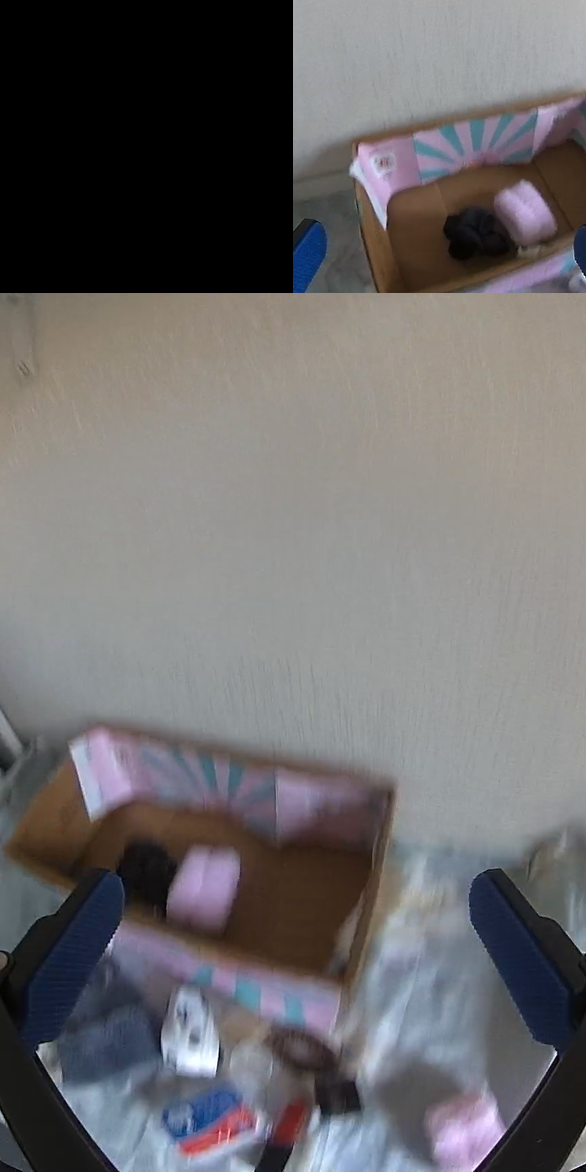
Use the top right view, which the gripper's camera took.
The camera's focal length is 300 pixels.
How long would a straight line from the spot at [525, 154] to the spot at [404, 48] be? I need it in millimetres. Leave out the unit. 220
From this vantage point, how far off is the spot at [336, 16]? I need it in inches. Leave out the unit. 8.3
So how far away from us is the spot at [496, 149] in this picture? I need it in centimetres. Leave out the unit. 37.0
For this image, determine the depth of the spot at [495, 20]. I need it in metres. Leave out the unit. 0.263
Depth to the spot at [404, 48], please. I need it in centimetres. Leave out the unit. 25.5
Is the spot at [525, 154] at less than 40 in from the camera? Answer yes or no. yes
